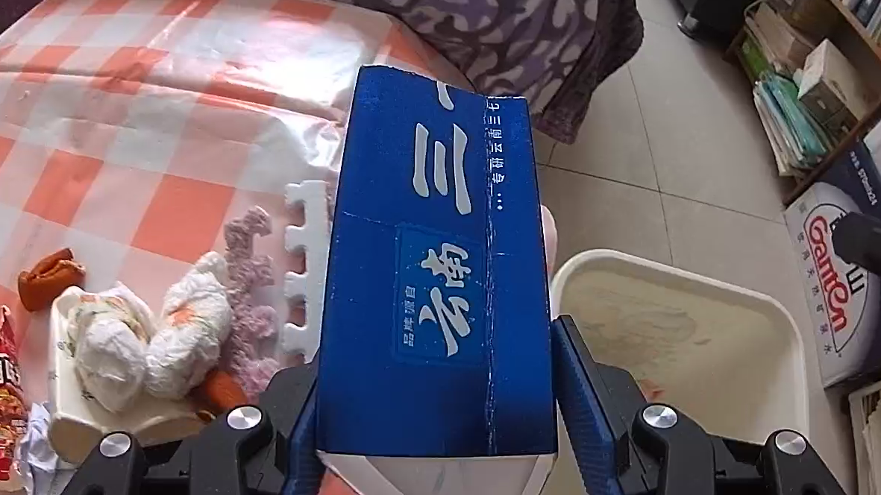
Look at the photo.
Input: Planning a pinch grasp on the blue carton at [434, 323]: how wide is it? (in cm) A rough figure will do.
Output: Probably around 5 centimetres.
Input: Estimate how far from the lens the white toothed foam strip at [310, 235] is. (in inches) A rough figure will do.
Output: Roughly 9 inches from the viewpoint.
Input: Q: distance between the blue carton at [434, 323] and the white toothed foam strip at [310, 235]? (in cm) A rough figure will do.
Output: Approximately 16 centimetres.
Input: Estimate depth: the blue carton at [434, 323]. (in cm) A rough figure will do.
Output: Approximately 10 centimetres.
